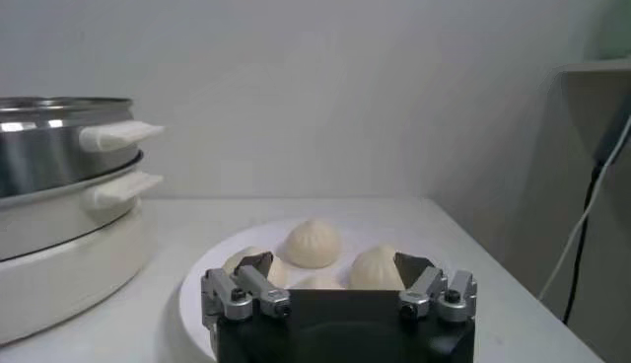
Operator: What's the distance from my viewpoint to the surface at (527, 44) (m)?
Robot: 0.62
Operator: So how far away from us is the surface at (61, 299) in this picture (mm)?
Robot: 315
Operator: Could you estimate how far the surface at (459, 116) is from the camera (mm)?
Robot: 661
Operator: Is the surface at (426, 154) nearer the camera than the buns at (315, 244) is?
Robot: No.
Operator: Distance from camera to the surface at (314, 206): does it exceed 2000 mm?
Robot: No.
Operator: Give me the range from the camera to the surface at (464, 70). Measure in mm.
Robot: 629
